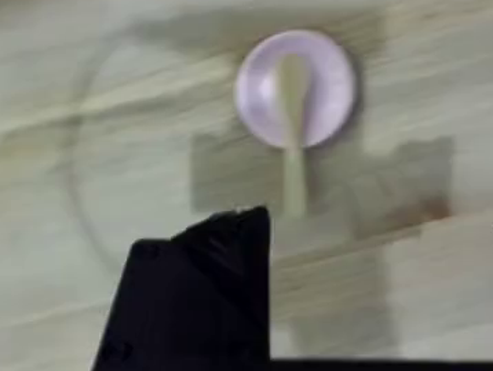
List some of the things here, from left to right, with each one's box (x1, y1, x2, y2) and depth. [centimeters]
pink round dish: [235, 30, 355, 148]; 34.9 cm
beige spoon: [277, 54, 311, 218]; 34.4 cm

